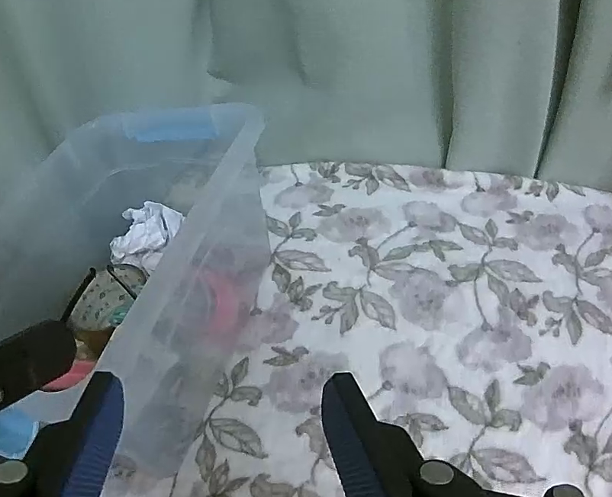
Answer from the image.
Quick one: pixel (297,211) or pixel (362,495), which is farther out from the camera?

Pixel (297,211).

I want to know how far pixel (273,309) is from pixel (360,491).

About 35.5 centimetres.

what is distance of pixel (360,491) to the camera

About 8.5 centimetres.

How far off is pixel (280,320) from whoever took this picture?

About 42.7 centimetres.

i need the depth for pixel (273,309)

About 43.8 centimetres.

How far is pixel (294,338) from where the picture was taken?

About 41.0 centimetres.

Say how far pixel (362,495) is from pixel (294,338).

About 32.8 centimetres.

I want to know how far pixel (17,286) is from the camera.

About 35.6 centimetres.

